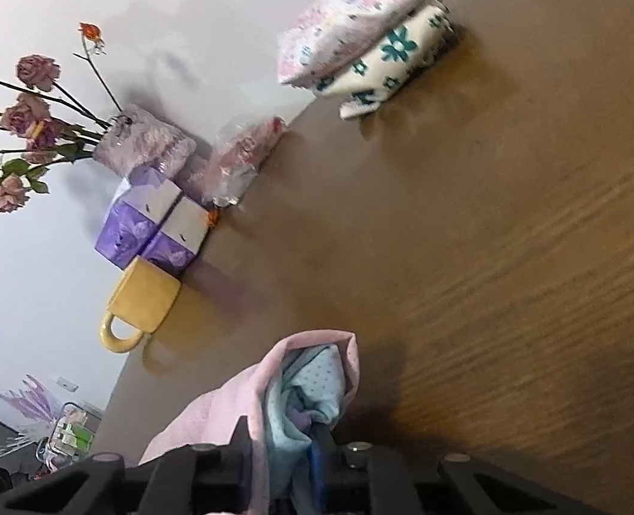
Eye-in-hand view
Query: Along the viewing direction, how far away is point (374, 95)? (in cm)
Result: Its depth is about 41cm.
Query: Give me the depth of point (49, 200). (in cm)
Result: About 94cm.
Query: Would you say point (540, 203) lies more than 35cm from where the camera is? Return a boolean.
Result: False
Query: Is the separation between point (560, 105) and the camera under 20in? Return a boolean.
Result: True
